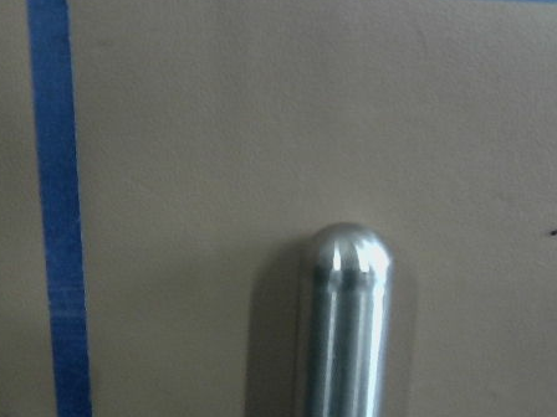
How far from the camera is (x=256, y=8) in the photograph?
144 millimetres

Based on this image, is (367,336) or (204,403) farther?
(204,403)

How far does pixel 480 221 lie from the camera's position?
16.2cm

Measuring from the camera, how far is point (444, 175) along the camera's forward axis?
158 mm

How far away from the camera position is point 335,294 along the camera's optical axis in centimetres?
14.8

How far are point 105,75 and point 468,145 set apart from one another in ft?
0.318

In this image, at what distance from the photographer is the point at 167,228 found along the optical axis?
15.8cm

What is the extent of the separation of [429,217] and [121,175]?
0.085 meters

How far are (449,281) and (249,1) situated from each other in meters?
0.095

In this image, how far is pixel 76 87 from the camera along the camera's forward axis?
14.7cm

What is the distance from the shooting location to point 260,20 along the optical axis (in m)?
0.145

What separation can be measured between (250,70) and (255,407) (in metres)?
0.098

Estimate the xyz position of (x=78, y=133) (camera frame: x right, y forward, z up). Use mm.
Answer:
(-51, 150, 19)

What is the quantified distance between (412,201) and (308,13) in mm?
58

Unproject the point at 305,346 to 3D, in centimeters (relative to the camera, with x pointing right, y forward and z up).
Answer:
(0.7, 15.8, -3.8)

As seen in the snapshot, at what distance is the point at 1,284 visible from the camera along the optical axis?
159 mm

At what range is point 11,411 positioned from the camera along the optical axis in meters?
0.170

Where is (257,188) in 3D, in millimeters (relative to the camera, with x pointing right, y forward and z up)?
(-5, 156, 6)

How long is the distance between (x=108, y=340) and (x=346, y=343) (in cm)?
6.7
